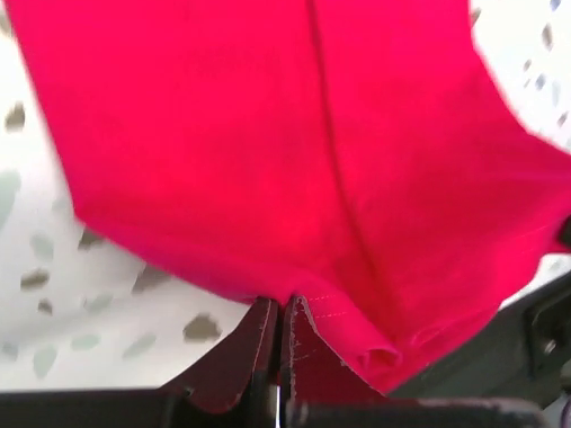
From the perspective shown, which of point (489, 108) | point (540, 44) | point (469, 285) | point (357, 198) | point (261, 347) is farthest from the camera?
point (540, 44)

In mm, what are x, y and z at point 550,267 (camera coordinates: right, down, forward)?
(226, 45, 359)

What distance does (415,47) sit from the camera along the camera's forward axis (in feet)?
0.808

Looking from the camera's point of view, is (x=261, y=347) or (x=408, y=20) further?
(x=408, y=20)

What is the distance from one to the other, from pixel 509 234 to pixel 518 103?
0.503 ft

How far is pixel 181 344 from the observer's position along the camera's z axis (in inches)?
8.52

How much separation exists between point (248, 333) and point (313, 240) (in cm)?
12.4

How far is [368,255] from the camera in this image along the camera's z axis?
0.227 meters

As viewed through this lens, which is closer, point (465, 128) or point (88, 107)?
point (88, 107)

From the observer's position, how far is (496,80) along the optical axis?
27.5 centimetres

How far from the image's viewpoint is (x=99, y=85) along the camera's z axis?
18.0 cm

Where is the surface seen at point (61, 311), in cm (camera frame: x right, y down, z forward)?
(-9.5, 4.2, 18.9)

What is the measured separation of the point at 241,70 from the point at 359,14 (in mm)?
73

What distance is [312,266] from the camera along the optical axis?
0.735 ft

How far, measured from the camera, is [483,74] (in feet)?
0.885

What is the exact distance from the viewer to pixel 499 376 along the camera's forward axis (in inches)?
13.62

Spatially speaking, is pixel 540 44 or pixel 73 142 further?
pixel 540 44

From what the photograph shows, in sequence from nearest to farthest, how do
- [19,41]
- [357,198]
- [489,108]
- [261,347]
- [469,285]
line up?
[261,347], [19,41], [469,285], [357,198], [489,108]

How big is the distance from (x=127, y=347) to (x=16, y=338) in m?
0.045

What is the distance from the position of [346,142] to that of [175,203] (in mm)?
94

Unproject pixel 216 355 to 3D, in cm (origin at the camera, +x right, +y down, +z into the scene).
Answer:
(-1.4, 3.0, 9.2)

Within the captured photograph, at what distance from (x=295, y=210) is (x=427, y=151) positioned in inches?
3.35

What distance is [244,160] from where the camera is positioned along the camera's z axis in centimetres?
21.0
